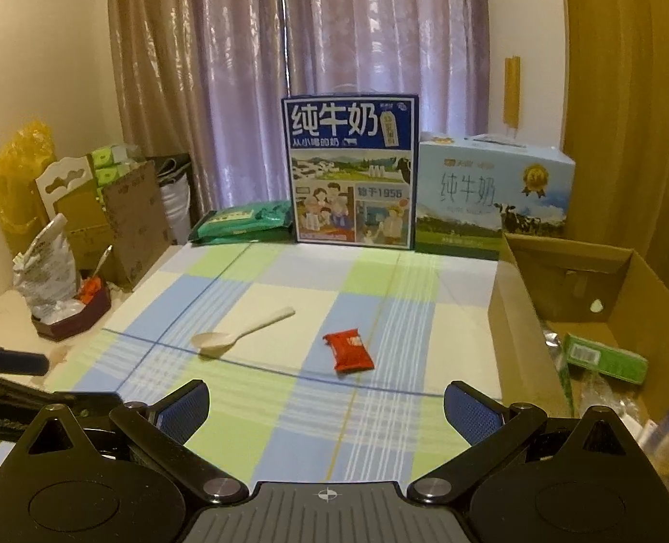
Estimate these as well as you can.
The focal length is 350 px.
In camera coordinates, the bag at 48,271 has a depth of 938 millimetres.
Measured from the camera, pixel 603,312 is 432 millimetres away.
Of the open cardboard box at 520,320 and pixel 580,136, the one farther from the camera is pixel 580,136.
As the crow flies, the green carton at 605,357 to pixel 471,352 is 176 millimetres.
Out of the green carton at 605,357 and pixel 528,246, closest to the camera is the green carton at 605,357.
Looking at pixel 335,89 and the red snack packet at 348,350, what sits nearer the lens is the red snack packet at 348,350.
The distance between the lens and the white spoon at 238,333 is 475 millimetres.
